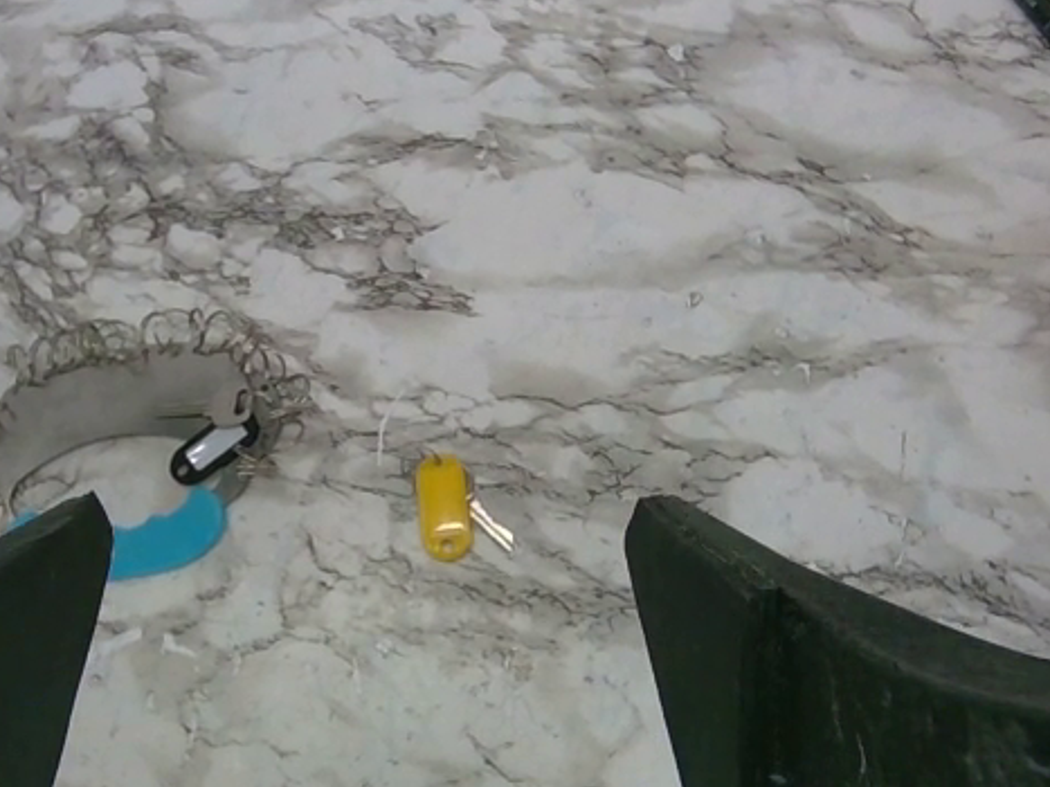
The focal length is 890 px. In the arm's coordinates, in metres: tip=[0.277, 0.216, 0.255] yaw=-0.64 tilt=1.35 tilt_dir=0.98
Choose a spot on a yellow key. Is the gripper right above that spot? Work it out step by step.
Yellow key: pixel (444, 491)
Going straight down, the gripper lands at: (513, 704)
Offset right in the image ≈ -0.025 m
Offset up in the image ≈ 0.090 m
Image right, in the arm's axes = (cos(yaw), sin(yaw)) = (cos(-0.64), sin(-0.64)) = (0.802, -0.597)
Image up, in the arm's axes = (-sin(yaw), cos(yaw)) = (0.597, 0.802)
Move = offset right × image right + offset up × image up = -0.025 × (0.802, -0.597) + 0.090 × (0.597, 0.802) = (0.034, 0.087) m
Target = tip + move = (0.277, 0.216) + (0.034, 0.087) = (0.311, 0.303) m
Length of the move = √(0.034² + 0.087²) = 0.093 m
Lined up (within 0.02 m)? 0.093 ≥ 0.02, so no
